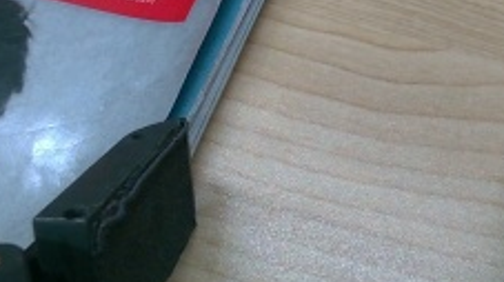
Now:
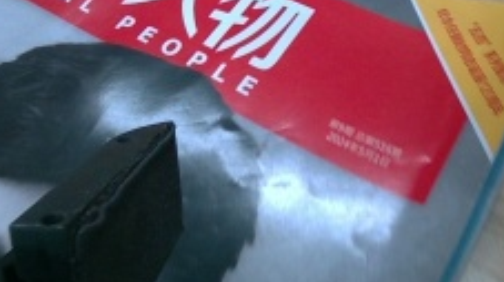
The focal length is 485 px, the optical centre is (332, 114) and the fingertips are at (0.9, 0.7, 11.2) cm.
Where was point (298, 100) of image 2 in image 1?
out of view
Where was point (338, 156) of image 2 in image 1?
[107, 3]
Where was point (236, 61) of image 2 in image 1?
out of view
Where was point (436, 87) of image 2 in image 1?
out of view
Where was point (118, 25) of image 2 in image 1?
out of view
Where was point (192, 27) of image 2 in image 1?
out of view
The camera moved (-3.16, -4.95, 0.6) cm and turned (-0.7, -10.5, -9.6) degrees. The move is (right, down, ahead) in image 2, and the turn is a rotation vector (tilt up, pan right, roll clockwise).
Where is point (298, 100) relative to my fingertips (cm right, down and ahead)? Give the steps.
Match in image 1: out of view, so can't triangulate
Depth by eye ≈ 13.9 cm
Right of the camera = (x - centre x) × depth / focal length = (298 - 332) × 13.9 / 485 = -1.0 cm
Down from the camera = (y - centre y) × depth / focal length = (100 - 114) × 13.9 / 485 = -0.4 cm
Offset = (right, down, depth) - fingertips = (-1.0, -0.4, 13.9) - (0.9, 0.7, 11.2) = (-1.9, -1.1, 2.7) cm
Between the fingers? no
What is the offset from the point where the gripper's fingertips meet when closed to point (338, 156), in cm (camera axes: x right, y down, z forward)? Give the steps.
Match in image 1: (107, 3)
Lens distortion: small
Corrected for the turn = (107, 3) rotated by (0.7, 10.5, 9.6) degrees = (227, -23)
Disparity in y = -23 - 156 = -179 px
Pixels from centre = -23 - 114 = -137 px
Depth = (focal length × move down - pixels from centre × move ahead) / disparity = (485 × (-4.95) - (-137) × 0.6) / (-179) = (-2400.75 - (-82.2)) / (-179) = -2318.55 / (-179) = 13.0 cm
Right of the camera = (x - centre x) × depth / focal length = (338 - 332) × 13.0 / 485 = 0.2 cm
Down from the camera = (y - centre y) × depth / focal length = (156 - 114) × 13.0 / 485 = 1.1 cm
Offset = (right, down, depth) - fingertips = (0.2, 1.1, 13.0) - (0.9, 0.7, 11.2) = (-0.7, 0.4, 1.8) cm
Between the fingers? no
